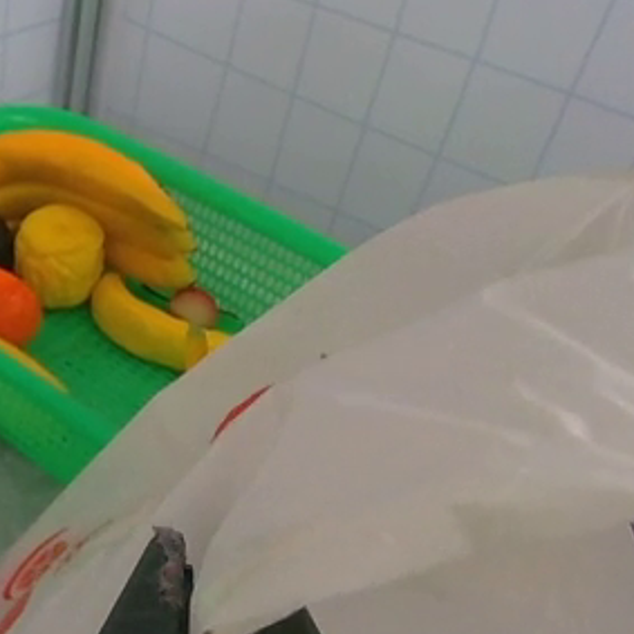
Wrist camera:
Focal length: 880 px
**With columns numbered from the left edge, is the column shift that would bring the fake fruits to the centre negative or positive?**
Positive.

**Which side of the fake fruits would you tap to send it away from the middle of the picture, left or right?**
Right.

